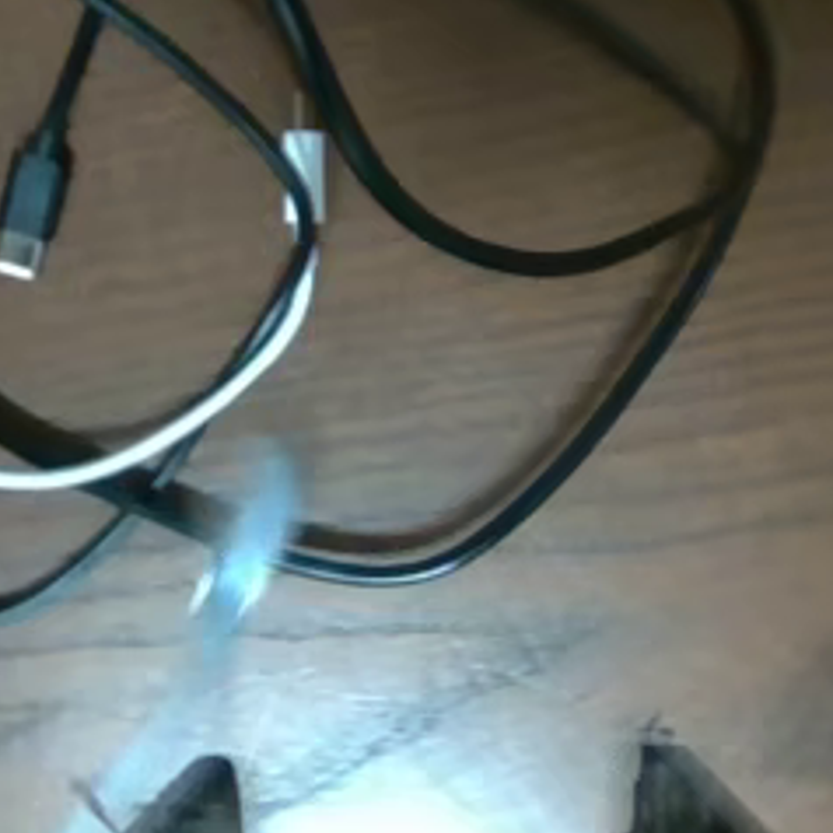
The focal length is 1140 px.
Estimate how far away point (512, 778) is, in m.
0.236
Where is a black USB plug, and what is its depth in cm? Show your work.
Position in the image: (33, 194)
Edges: (14, 274), (49, 131)
Span in the image = √((49 - 14)² + (274 - 131)²) = 147 px
Actual span ≈ 2.8 cm
Depth = focal length × actual span / span in the image = 1140 × 2.8 / 147 = 21.7 cm
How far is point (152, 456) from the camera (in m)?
0.227
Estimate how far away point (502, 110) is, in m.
0.218
